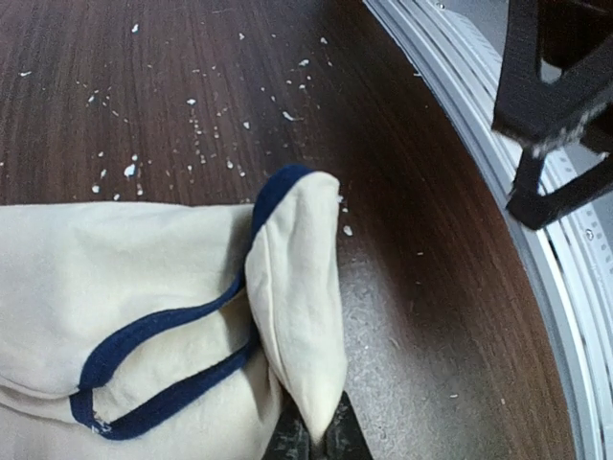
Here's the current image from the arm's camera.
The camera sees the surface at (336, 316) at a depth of 8.2 cm.
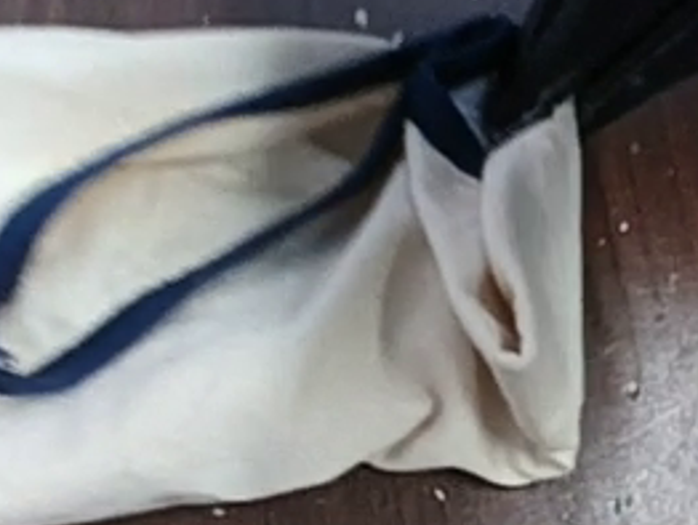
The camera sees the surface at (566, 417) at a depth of 14.6 cm.
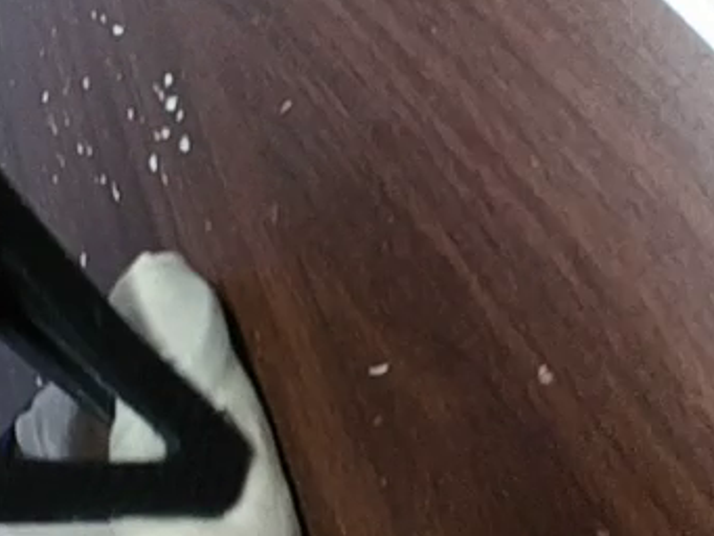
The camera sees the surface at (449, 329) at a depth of 12.6 cm.
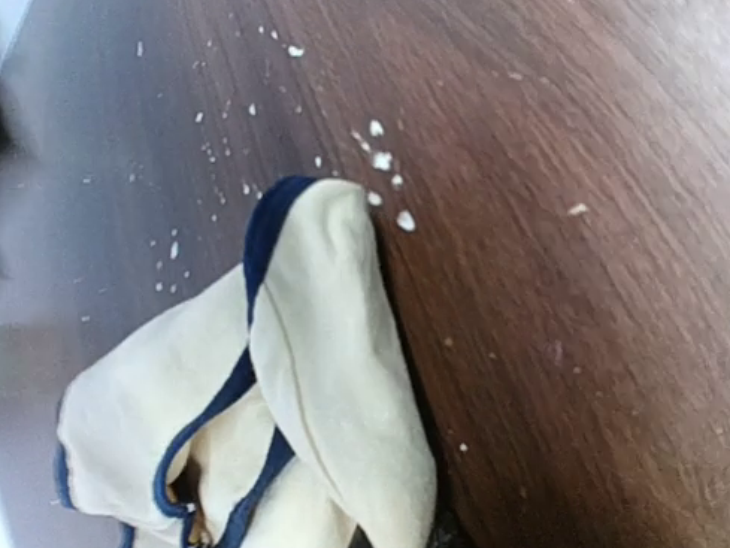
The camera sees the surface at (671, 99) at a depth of 7.0 cm.
